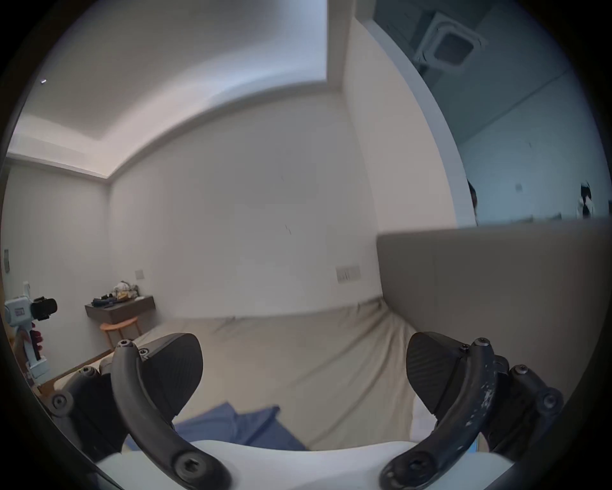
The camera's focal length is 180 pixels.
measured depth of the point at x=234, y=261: 1.40 m
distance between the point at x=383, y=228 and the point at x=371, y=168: 0.45 m
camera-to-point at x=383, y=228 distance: 1.22 m
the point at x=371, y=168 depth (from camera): 1.21 m
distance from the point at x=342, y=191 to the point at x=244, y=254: 0.91 m
